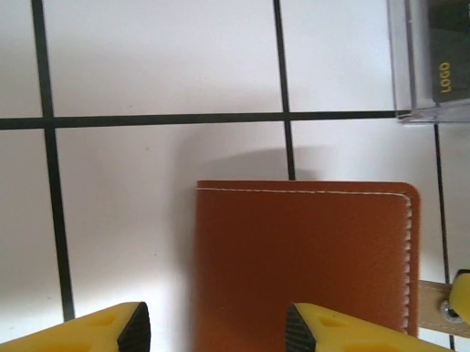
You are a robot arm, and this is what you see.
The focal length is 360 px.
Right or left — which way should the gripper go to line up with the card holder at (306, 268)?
right
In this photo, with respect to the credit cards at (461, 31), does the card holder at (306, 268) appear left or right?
left
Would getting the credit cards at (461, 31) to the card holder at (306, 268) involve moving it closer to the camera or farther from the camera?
closer
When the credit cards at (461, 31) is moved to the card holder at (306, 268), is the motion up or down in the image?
down
